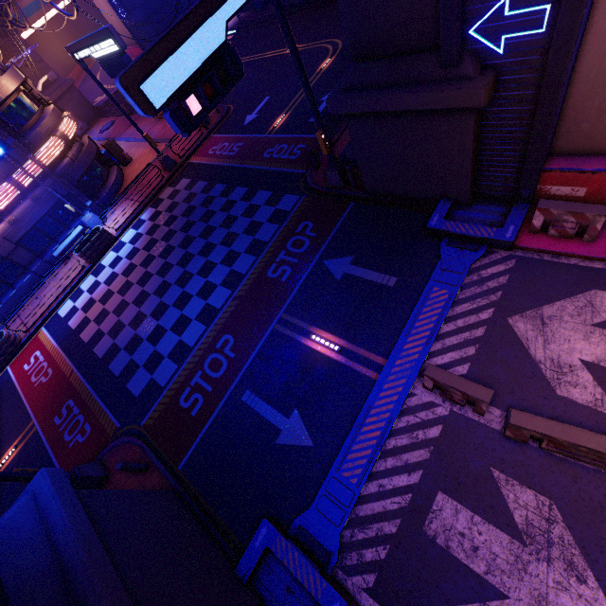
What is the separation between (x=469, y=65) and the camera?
22.7ft

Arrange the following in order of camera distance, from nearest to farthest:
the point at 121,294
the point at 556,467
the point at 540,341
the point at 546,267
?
the point at 556,467, the point at 540,341, the point at 546,267, the point at 121,294

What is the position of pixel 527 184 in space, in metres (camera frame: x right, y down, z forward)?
(6.32, -3.34, 8.52)

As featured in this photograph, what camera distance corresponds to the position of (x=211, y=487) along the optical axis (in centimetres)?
896

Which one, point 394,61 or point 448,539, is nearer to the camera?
point 448,539

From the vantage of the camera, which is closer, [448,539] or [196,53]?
[448,539]

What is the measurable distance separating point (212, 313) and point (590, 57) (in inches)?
507

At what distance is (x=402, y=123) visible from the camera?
8828 mm

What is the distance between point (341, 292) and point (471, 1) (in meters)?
7.56

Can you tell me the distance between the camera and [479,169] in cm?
916

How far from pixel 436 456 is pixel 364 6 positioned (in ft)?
35.9

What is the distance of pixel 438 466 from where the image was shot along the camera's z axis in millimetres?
7105

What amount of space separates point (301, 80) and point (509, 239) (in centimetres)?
819

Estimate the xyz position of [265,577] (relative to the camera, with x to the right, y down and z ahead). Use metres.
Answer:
(-0.89, 6.50, 7.18)

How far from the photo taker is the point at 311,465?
8195mm

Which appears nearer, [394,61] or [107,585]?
[107,585]

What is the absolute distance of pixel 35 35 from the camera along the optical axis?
52.6 meters

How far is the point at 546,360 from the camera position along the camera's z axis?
7309 mm

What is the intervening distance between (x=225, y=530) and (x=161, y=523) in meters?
1.80

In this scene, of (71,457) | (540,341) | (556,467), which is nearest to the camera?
(556,467)

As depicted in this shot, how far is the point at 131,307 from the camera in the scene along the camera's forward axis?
15.0 m

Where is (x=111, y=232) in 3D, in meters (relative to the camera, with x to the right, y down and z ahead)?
(-12.35, -4.54, 19.52)

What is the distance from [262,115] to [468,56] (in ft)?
51.7
